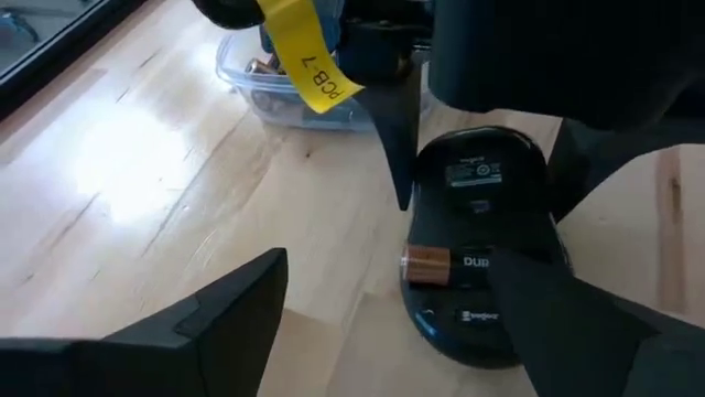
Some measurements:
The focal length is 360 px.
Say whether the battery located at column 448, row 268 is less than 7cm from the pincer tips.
Yes
